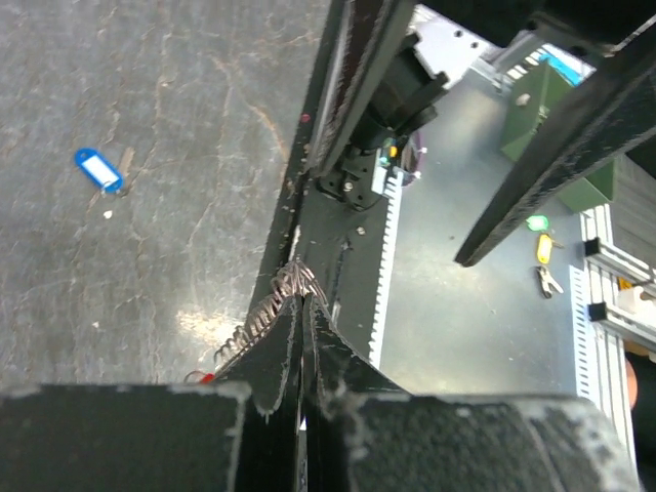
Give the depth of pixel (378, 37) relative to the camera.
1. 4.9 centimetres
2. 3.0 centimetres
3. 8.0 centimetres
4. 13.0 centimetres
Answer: 4
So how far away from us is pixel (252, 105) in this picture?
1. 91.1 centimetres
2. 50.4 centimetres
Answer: 2
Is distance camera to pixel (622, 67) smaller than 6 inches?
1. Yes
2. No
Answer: 1
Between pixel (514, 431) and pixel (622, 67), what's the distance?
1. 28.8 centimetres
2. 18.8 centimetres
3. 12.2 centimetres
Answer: 3
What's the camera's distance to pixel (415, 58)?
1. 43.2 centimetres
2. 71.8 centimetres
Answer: 1
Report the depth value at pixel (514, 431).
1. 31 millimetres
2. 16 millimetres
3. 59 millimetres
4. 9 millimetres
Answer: 1
